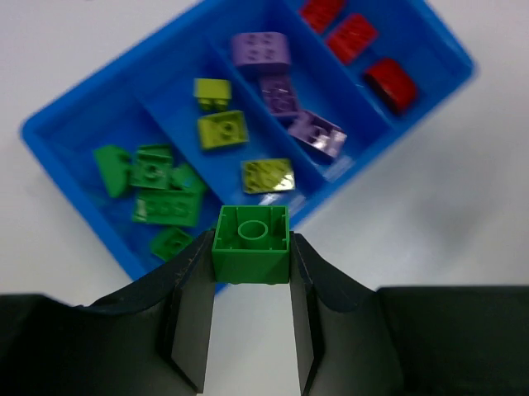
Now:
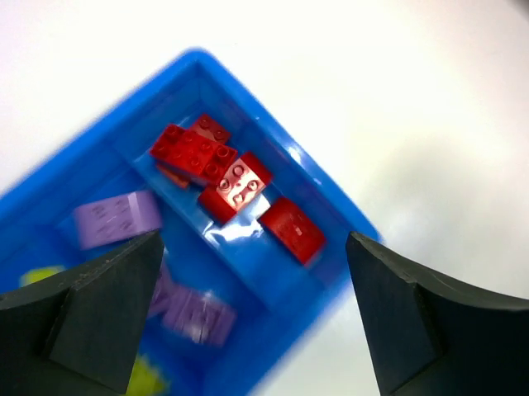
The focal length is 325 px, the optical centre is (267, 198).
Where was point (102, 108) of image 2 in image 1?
out of view
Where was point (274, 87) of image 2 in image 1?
out of view
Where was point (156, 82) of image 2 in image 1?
out of view
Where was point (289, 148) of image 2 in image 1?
out of view
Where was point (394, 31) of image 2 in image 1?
out of view
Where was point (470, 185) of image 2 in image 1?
out of view
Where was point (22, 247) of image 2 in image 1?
[186, 74]
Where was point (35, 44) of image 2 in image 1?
out of view
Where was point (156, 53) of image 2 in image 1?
out of view
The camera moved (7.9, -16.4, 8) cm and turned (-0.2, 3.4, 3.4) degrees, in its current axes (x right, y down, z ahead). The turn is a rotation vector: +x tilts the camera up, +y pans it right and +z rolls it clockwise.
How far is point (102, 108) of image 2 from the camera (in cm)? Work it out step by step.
Same point in image 1: out of view, so can't triangulate
Estimated depth ≈ 28.6 cm
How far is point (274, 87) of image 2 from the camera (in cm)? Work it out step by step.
Same point in image 1: out of view, so can't triangulate
Estimated depth ≈ 31.5 cm
